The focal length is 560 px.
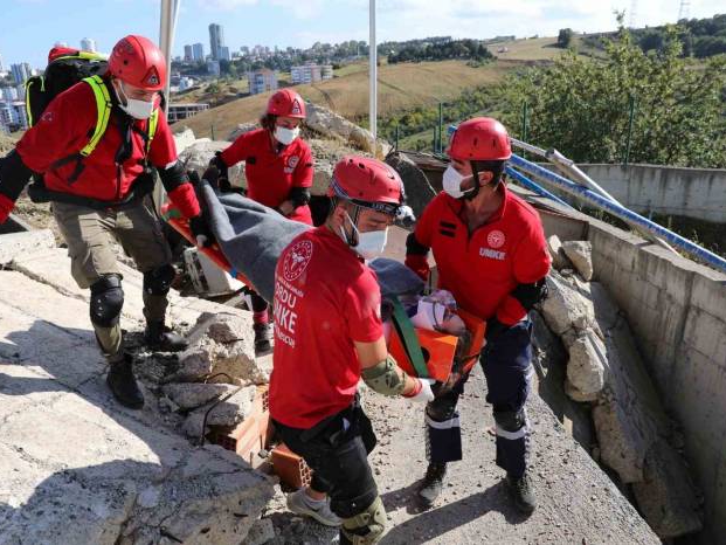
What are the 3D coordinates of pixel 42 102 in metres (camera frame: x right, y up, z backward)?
(-1.78, 0.94, -3.13)

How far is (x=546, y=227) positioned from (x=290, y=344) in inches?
248

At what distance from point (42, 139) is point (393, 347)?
200 centimetres

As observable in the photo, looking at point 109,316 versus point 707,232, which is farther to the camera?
point 707,232

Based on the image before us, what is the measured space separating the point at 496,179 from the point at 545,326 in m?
3.58

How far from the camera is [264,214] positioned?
3.45 m

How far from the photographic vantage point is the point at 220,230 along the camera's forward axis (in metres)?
3.31

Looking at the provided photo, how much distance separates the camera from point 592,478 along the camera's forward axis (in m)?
3.62

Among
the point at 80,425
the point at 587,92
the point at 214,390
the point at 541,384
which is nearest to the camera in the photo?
the point at 80,425

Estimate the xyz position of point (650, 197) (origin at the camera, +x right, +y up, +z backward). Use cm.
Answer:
(591, 155, -1154)

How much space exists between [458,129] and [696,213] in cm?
1027

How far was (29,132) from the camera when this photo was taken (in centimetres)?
280

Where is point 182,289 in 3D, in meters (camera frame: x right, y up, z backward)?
(-1.90, -0.18, -5.94)

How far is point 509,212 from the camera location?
2890 millimetres

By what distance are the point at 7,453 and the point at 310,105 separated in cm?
915

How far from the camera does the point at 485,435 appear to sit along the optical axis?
12.9 feet

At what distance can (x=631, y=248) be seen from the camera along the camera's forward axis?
6646 mm

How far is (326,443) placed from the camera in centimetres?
231

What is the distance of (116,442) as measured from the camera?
2.72m

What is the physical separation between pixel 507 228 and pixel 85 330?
2.93 metres

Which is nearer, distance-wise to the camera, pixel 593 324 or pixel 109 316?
pixel 109 316

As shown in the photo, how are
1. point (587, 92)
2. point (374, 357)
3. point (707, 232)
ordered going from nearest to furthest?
point (374, 357)
point (707, 232)
point (587, 92)

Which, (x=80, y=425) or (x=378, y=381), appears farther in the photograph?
(x=80, y=425)
